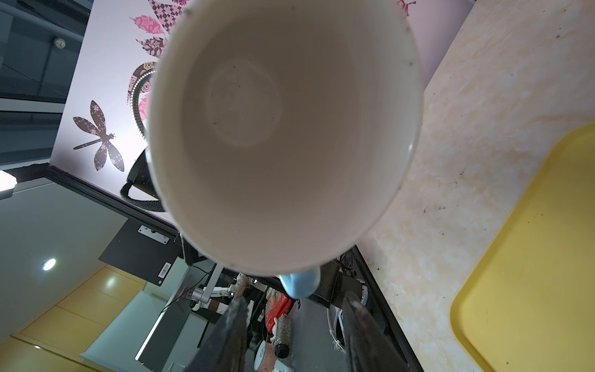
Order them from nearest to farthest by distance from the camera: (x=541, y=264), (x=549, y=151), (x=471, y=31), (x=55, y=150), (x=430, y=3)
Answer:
(x=541, y=264) < (x=549, y=151) < (x=471, y=31) < (x=430, y=3) < (x=55, y=150)

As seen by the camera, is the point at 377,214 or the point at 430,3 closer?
the point at 377,214

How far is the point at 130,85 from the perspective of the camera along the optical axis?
2.164 ft

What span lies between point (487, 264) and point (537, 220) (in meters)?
0.07

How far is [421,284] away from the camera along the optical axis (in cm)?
37.5

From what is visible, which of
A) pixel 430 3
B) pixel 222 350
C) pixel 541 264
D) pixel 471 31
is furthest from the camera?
pixel 430 3

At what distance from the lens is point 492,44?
459mm

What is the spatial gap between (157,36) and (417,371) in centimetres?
90.7

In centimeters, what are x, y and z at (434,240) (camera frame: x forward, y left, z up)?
(39.0, -23.1, -8.5)

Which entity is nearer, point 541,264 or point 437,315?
point 541,264

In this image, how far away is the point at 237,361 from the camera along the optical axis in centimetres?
8.3

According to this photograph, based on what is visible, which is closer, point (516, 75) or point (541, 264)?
point (541, 264)

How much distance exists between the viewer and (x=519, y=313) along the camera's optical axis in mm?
244

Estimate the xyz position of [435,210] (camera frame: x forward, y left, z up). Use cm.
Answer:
(41.5, -24.9, -4.1)

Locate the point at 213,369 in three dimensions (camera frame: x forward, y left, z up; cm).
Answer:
(6.3, 2.3, -4.6)

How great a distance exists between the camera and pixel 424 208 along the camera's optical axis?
443mm

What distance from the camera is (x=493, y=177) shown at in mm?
337

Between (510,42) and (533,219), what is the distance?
0.34 meters

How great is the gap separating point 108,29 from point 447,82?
0.92 metres

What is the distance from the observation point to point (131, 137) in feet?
2.28

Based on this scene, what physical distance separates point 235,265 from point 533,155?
404 mm

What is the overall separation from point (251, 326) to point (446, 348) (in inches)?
50.34

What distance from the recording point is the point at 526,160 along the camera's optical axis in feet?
1.00
